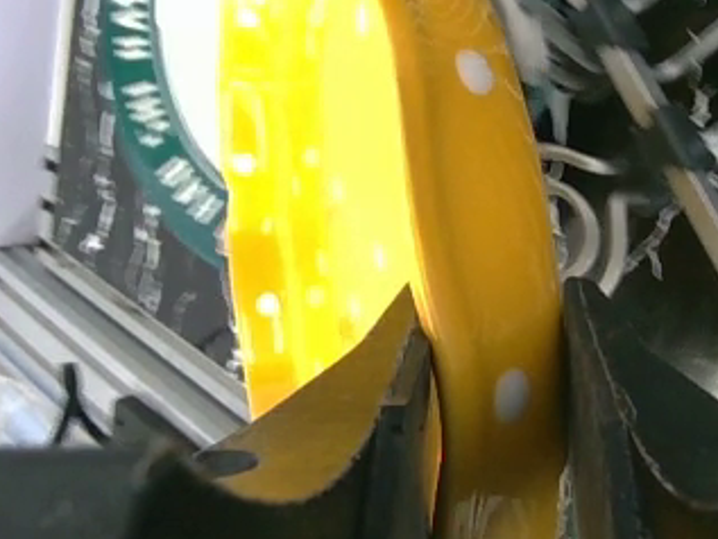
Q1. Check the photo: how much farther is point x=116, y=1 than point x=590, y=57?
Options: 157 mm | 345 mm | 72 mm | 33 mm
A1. 157 mm

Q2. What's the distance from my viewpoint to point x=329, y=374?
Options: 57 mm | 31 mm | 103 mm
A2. 103 mm

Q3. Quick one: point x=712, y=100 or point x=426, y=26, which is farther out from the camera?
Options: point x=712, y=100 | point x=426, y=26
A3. point x=712, y=100

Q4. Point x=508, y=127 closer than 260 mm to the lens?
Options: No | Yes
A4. Yes

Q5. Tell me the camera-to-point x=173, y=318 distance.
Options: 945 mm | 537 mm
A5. 537 mm

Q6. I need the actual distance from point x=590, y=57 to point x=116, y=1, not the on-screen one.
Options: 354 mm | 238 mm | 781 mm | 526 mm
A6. 238 mm

